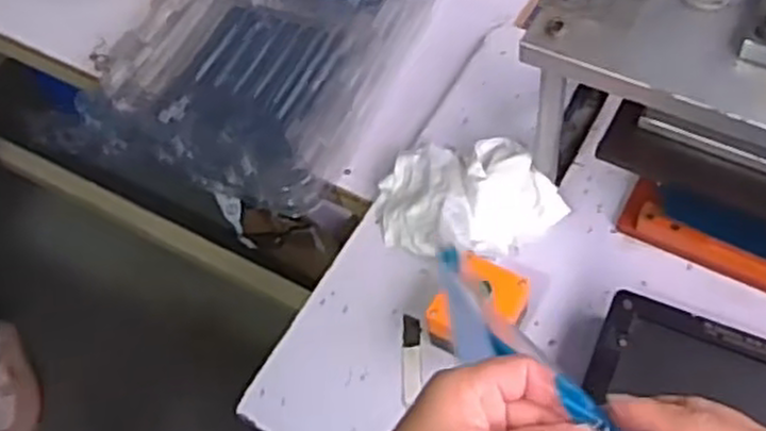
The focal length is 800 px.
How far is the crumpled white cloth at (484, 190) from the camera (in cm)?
81.9
